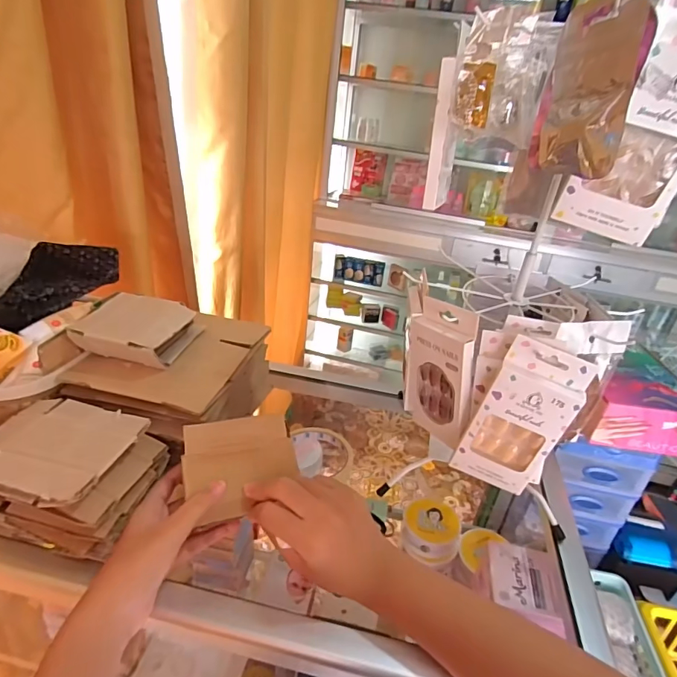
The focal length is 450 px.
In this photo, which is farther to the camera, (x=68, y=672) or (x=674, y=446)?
(x=674, y=446)

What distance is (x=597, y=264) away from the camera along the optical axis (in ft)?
5.408

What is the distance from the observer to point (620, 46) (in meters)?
0.251

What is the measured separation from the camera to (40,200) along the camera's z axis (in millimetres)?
745

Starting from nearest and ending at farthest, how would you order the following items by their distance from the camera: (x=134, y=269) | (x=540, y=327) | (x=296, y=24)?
(x=540, y=327) → (x=134, y=269) → (x=296, y=24)

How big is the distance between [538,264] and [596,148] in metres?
1.629

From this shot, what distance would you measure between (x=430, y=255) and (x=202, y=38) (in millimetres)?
1100

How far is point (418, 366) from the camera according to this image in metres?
0.442

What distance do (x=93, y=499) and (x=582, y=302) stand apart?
491 millimetres

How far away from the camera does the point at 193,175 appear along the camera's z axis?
1152mm

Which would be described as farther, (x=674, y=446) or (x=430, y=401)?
(x=674, y=446)

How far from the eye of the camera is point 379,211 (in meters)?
1.880

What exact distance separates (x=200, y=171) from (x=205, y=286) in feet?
0.997

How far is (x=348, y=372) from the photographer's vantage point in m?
2.167

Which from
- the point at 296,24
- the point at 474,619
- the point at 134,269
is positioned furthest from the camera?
the point at 296,24

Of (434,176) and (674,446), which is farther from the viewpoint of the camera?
(674,446)

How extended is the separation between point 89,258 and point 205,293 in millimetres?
597

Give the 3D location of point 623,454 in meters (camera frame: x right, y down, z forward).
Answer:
(0.383, 0.157, 0.587)

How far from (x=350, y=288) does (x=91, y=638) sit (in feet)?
5.949

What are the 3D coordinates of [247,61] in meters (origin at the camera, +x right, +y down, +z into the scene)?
(-0.211, -0.644, 1.061)

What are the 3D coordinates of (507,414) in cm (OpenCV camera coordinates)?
(14.3, 6.5, 37.3)

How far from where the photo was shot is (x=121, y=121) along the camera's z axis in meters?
0.765

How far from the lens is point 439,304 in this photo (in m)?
0.416
